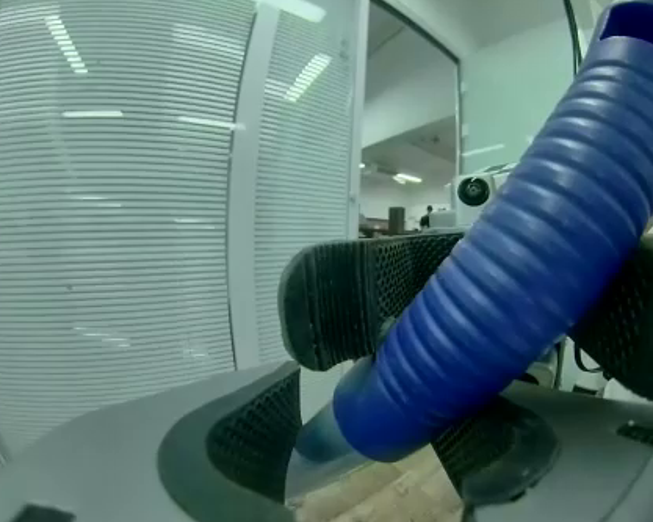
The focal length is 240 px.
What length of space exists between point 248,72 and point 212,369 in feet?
3.719

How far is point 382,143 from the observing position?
3.142 metres

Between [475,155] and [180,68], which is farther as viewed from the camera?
[475,155]

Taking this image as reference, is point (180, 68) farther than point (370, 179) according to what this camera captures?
No

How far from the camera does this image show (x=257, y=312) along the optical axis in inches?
36.16

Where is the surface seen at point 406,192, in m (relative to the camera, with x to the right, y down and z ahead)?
(1.556, -1.359, 4.329)

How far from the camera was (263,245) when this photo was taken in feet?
2.925

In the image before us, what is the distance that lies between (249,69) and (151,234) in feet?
2.260

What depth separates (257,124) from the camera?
0.790 m

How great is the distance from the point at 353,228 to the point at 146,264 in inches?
32.46

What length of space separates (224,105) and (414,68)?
8.627 ft

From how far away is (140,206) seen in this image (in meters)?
0.669

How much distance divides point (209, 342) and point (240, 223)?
18.06 inches

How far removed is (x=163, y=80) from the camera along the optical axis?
0.613m

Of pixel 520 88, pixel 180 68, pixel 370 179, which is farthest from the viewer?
pixel 370 179

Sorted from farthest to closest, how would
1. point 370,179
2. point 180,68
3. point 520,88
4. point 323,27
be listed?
point 370,179 > point 520,88 > point 323,27 > point 180,68

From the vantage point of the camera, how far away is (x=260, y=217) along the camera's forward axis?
86.8cm

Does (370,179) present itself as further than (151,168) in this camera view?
Yes

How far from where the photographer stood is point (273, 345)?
38.17 inches

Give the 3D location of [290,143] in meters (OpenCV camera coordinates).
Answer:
(-0.150, -0.459, 0.868)

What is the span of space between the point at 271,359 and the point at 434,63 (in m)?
3.048

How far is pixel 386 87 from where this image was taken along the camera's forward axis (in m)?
2.602

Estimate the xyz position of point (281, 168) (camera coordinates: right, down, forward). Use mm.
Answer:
(-180, -353, 870)
